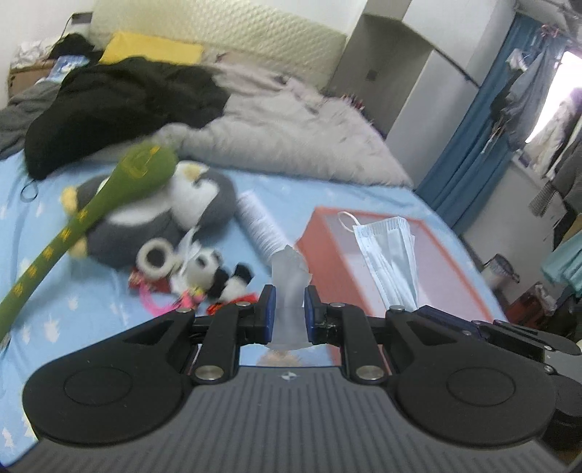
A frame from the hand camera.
- camera range to the surface at (373,173): 0.906 metres
- camera range to the surface at (474,360): 0.055 metres
- camera range to the surface at (135,348): 0.063 metres
